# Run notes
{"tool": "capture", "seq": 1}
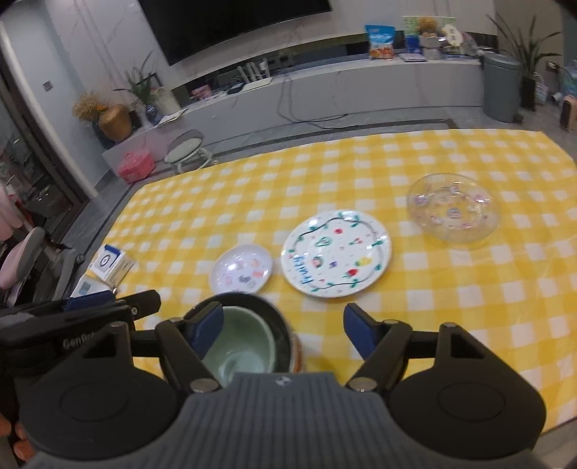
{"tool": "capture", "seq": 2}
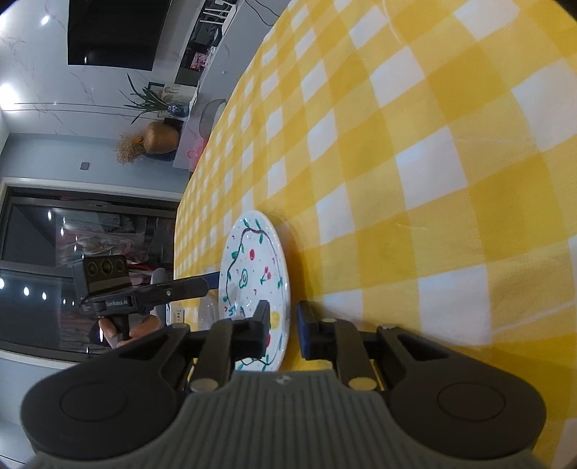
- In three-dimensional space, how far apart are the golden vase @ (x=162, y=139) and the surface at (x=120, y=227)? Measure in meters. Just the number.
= 1.27
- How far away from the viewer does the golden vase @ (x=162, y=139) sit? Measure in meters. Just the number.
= 2.14
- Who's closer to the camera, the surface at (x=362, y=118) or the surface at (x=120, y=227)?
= surface at (x=362, y=118)
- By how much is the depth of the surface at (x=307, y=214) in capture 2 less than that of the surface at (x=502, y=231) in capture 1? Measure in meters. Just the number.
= 0.12
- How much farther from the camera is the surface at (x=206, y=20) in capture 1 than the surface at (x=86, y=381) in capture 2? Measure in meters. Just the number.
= 1.24
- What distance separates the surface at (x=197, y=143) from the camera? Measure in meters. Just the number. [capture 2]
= 2.08
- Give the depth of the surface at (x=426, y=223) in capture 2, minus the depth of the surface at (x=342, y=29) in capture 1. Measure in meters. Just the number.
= -1.23
